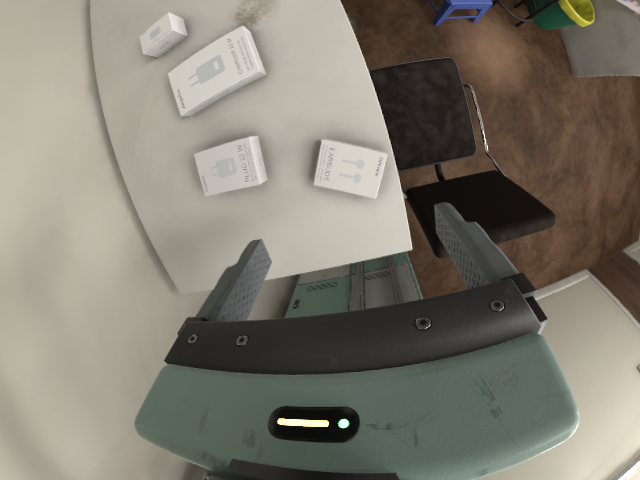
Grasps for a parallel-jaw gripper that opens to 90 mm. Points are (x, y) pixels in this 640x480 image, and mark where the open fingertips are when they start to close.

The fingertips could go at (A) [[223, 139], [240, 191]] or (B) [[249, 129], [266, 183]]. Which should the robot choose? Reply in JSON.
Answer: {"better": "A", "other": "off_balance"}

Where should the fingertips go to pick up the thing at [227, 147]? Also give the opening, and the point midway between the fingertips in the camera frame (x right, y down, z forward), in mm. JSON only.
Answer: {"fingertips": [[226, 137], [239, 192]], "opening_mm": 90, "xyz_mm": [-136, -116, 353]}

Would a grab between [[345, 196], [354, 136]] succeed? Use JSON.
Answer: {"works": true}

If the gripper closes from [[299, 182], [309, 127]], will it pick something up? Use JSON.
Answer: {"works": false, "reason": "misses"}

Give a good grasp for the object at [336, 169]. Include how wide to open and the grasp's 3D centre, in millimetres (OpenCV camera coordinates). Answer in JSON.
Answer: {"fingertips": [[343, 196], [356, 137]], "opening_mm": 89, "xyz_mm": [42, -103, 336]}

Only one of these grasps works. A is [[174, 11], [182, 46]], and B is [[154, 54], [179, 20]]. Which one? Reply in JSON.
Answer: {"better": "A", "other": "too_narrow"}

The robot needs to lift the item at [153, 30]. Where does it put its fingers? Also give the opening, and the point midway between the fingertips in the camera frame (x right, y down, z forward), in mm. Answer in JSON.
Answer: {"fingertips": [[152, 58], [185, 19]], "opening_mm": 90, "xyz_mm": [-257, -340, 257]}

